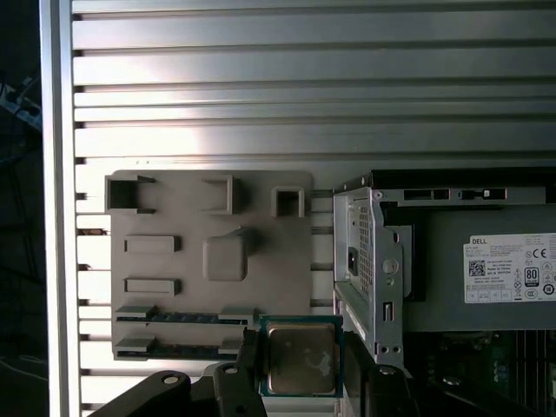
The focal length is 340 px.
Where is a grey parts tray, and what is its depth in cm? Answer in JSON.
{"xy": [211, 243], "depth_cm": 23.2}
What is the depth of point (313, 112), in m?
0.373
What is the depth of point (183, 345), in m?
0.375
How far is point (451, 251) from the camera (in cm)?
21.4
